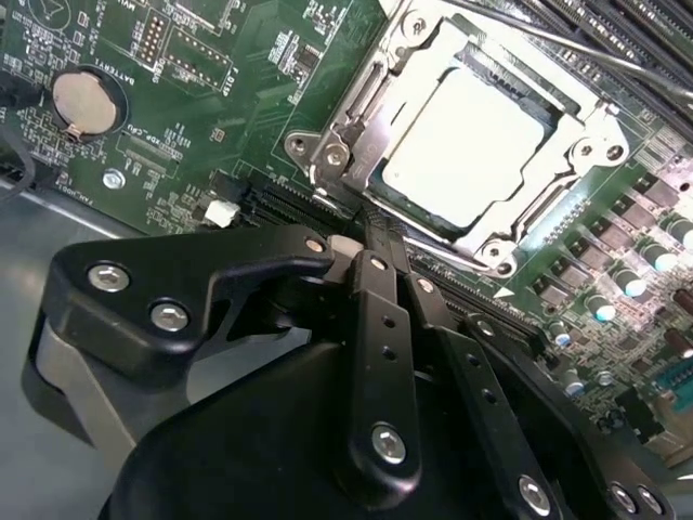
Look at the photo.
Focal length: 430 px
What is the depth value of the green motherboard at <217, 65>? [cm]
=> Close to 13.6 cm.
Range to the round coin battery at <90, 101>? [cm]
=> About 13.7 cm from the camera.
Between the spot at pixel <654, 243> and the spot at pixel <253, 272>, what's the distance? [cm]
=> About 15.6 cm.
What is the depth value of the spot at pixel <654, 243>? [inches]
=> About 6.4 in from the camera.
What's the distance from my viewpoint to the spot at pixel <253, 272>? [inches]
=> Somewhere near 3.6 in.
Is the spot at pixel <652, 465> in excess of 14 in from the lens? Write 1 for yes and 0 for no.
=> 0
